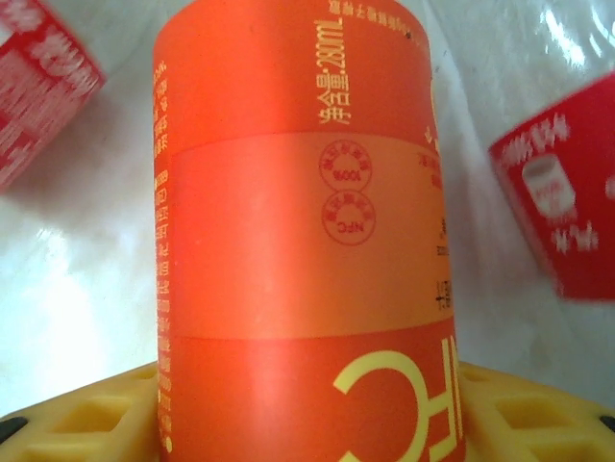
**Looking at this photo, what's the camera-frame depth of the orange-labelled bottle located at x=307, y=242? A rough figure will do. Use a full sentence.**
The image puts the orange-labelled bottle located at x=307, y=242 at a depth of 6 centimetres.

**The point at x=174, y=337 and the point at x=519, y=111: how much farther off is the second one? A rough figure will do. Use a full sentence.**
From the camera, the point at x=519, y=111 is more distant than the point at x=174, y=337 by 3 centimetres.

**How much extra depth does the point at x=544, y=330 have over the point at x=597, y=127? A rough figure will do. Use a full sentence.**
The additional distance from the camera to the point at x=544, y=330, beyond the point at x=597, y=127, is 4 centimetres.

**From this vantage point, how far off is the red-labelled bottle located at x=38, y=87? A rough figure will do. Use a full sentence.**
The camera sees the red-labelled bottle located at x=38, y=87 at a depth of 8 centimetres.

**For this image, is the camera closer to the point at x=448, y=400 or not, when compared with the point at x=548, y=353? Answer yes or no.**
Yes.

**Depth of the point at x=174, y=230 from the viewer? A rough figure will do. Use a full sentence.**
From the look of it, the point at x=174, y=230 is 6 centimetres from the camera.

